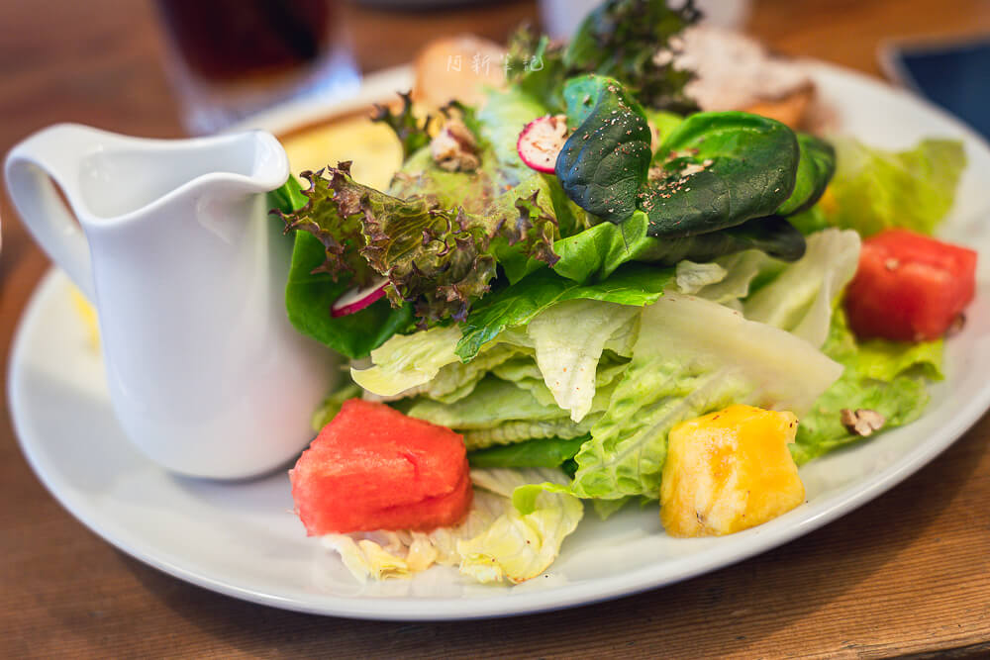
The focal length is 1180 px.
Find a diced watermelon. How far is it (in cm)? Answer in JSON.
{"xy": [380, 474], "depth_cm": 25.1}
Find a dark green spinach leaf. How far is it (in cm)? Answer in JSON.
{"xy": [668, 250], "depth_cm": 24.5}
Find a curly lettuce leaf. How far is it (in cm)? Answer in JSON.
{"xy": [417, 240], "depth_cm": 24.9}
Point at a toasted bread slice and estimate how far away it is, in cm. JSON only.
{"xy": [457, 70], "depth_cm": 39.6}
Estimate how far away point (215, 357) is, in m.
0.259
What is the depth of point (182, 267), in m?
0.249
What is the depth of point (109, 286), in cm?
25.2
